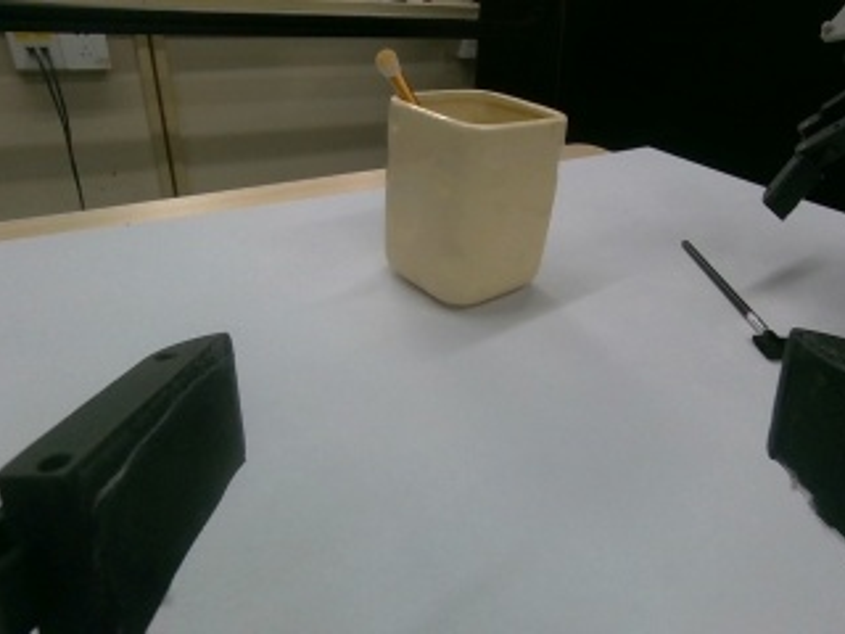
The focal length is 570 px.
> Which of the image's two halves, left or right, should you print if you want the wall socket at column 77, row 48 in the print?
left
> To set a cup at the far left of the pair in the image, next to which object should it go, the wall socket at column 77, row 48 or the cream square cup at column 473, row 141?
the wall socket
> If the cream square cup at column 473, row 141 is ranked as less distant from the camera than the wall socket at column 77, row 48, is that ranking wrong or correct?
correct
